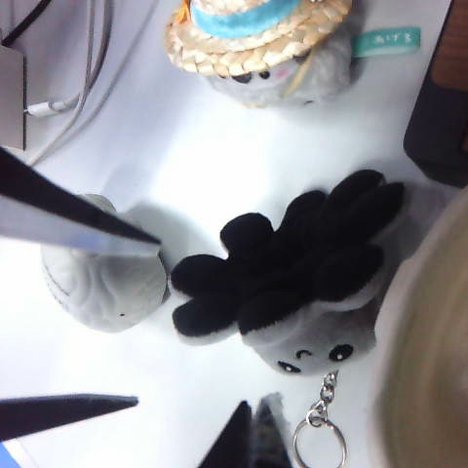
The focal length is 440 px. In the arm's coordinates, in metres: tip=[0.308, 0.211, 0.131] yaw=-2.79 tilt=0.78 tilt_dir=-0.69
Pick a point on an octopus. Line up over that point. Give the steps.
Octopus: at (298, 264)
Going straight down, the gripper lands at: (353, 359)
Error right in the image ~ -0.015 m
Error up in the image ~ 0.032 m
Image right, in the arm's axes = (cos(yaw), sin(yaw)) = (cos(-2.79), sin(-2.79)) = (-0.939, -0.344)
Image up, in the arm's axes = (-sin(yaw), cos(yaw)) = (0.344, -0.939)
Move = error right * image right + error up * image up = -0.015 * (-0.939, -0.344) + 0.032 * (0.344, -0.939) = (0.025, -0.025) m
Goal = tip + move = (0.308, 0.211) + (0.025, -0.025) = (0.333, 0.186) m
Distance to move = sqrt(0.025**2 + (-0.025)**2) = 0.035 m
Lined up before the move (within 0.02 m)? 0.035 >= 0.02, so no
